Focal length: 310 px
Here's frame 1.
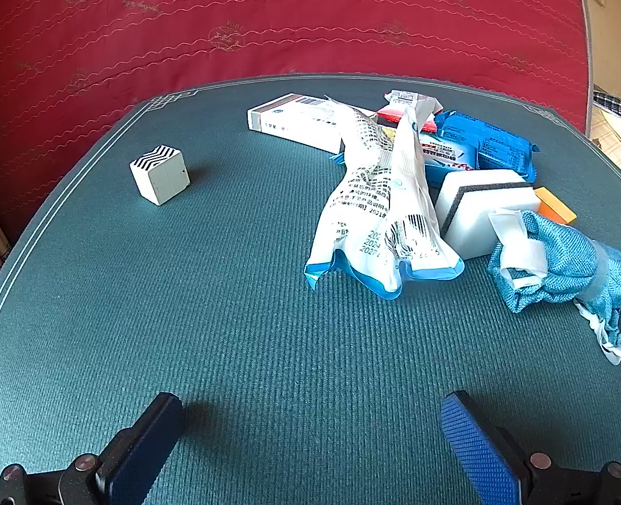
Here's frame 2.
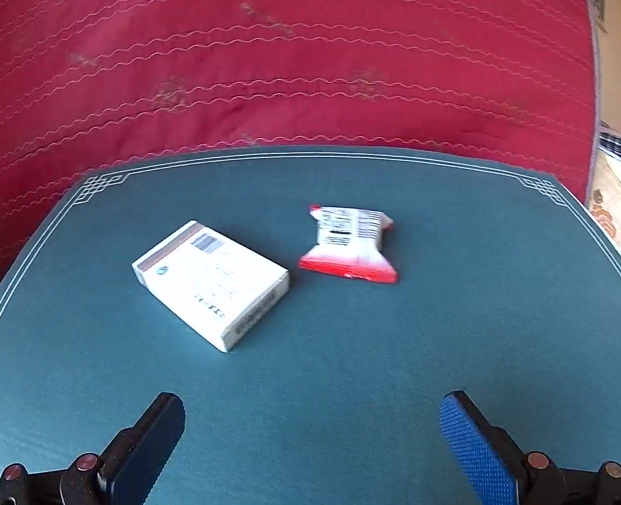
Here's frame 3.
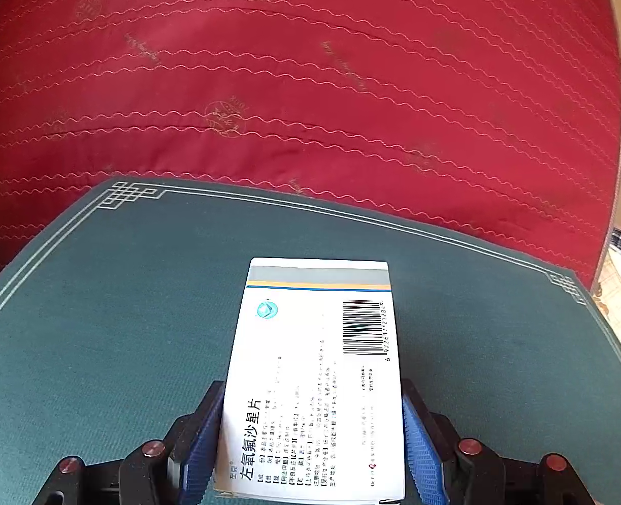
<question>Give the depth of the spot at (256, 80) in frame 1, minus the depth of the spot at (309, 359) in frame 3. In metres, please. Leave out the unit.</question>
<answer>0.322</answer>
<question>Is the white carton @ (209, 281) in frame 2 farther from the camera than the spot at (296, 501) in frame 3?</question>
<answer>Yes</answer>
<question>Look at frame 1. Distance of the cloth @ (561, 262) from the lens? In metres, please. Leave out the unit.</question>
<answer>0.110</answer>
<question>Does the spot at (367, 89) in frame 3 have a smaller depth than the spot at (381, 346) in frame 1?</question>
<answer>No</answer>
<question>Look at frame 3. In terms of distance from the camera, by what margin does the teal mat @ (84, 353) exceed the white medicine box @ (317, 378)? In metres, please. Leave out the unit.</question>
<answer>0.044</answer>
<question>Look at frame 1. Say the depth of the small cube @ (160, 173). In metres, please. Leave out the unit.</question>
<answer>0.193</answer>
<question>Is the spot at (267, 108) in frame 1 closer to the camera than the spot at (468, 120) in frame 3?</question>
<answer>Yes</answer>
